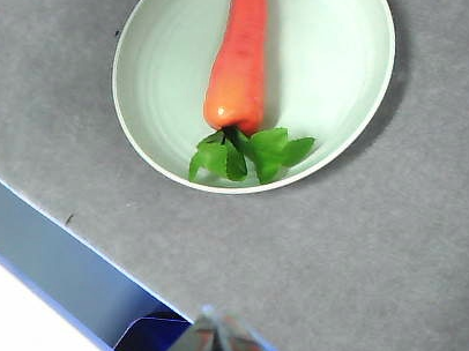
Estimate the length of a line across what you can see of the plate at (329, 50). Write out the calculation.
True size ≈ 19.7 cm
Edges: (113, 71), (391, 71)
Size in pixels = 391 − 113 = 278 px
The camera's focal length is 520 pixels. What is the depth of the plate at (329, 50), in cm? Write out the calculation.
Distance = focal length × true size ÷ size in pixels = 520 × 19.7 ÷ 278 = 36.8 cm
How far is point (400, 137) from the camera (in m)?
0.348
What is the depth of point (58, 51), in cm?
43.9
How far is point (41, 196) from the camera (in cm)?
40.8
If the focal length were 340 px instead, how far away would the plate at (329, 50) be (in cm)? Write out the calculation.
Distance = focal length × true size ÷ size in pixels = 340 × 19.7 ÷ 278 = 24.1 cm
